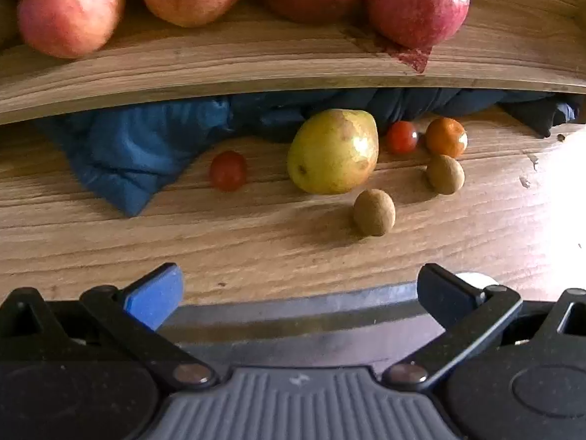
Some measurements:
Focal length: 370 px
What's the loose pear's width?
The breadth of the loose pear is about 5.5 centimetres.
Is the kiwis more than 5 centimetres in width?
no
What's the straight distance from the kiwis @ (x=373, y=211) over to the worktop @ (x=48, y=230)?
The vector from the kiwis to the worktop has a length of 21.2 centimetres.
